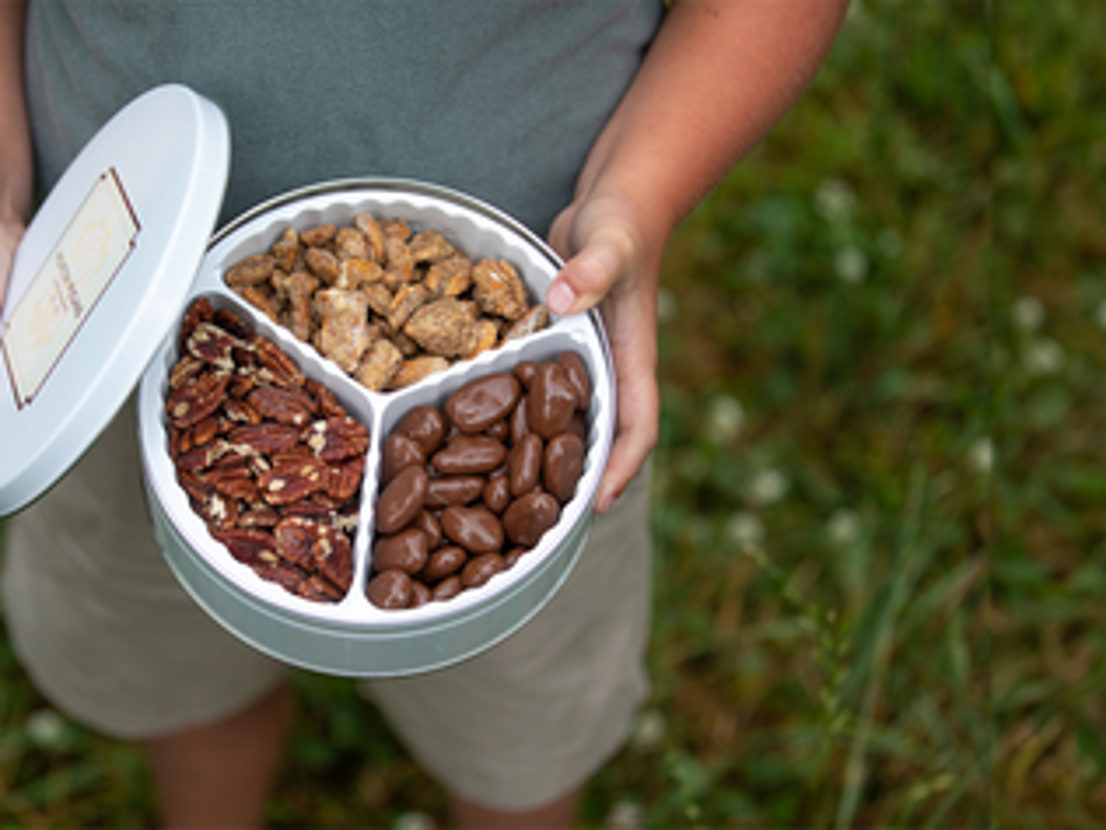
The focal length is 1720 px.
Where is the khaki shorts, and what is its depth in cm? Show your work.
Pixel: (204, 670)
Opposite edges: (1, 593), (645, 691)
Size in pixels = sqrt((645 - 1)**2 + (691 - 593)**2) = 651 px
True size ~ 34.8 cm
Depth = focal length * true size / size in pixels = 1720 * 34.8 / 651 = 91.9 cm
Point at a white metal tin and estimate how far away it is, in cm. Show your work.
Pixel: (379, 411)
Opposite edges: (334, 674), (428, 187)
Size in pixels = sqrt((428 - 334)**2 + (674 - 187)**2) = 496 px
True size ~ 19.6 cm
Depth = focal length * true size / size in pixels = 1720 * 19.6 / 496 = 68.0 cm
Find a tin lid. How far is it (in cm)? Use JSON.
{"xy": [89, 299], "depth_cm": 65.7}
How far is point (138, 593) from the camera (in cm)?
88.0
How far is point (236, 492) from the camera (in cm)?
68.8
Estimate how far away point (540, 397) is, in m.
0.721
